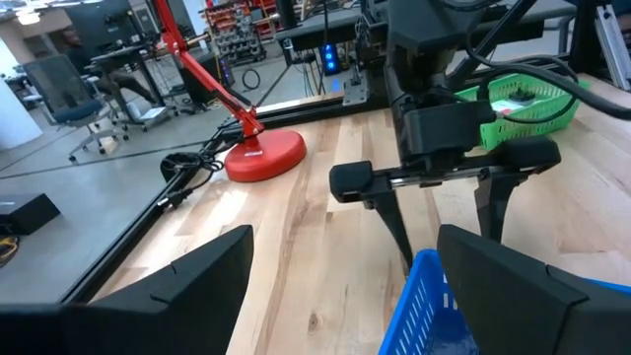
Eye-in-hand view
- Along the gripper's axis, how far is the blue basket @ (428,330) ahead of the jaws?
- Still 8.8cm.
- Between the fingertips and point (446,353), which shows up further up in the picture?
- The fingertips are further up in the picture.
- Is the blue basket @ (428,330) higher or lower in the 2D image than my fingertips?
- The blue basket @ (428,330) is lower in the 2D image.
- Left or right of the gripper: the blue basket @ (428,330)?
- Right, I think.
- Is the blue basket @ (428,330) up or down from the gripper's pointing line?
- It's down.
